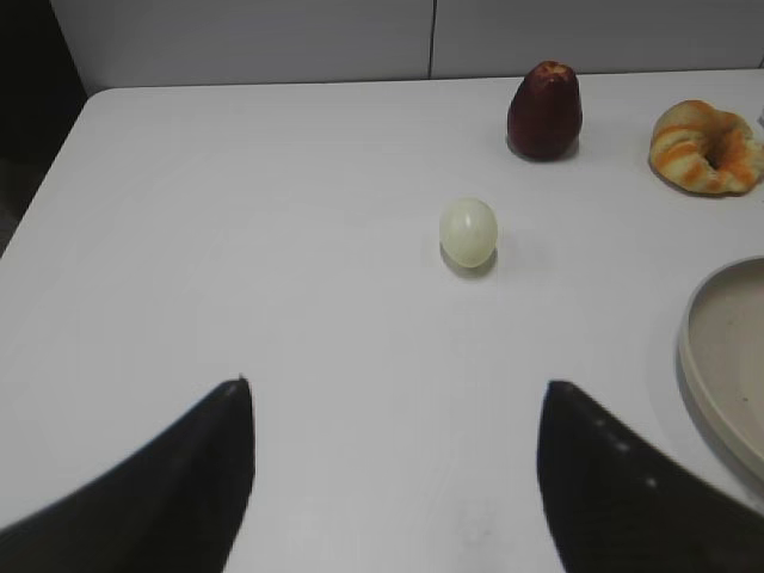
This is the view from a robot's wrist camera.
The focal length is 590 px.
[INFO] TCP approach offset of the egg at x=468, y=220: 33 centimeters.
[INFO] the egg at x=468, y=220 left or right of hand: Right.
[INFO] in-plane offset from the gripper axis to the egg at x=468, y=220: Right by 6 centimeters, down by 5 centimeters.
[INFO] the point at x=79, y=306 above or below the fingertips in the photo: Above.
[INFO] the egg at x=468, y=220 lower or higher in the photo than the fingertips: Higher.
